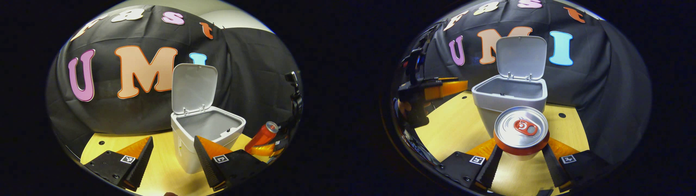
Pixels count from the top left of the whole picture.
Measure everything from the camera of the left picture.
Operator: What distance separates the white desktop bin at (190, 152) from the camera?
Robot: That's 6.7 inches.
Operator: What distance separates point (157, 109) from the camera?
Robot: That's 19.5 inches.
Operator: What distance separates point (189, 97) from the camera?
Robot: That's 11.4 inches.
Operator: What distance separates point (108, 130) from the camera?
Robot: That's 16.7 inches.
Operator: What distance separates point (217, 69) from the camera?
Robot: That's 23.7 inches.
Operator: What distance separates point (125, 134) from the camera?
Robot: That's 20.1 inches.
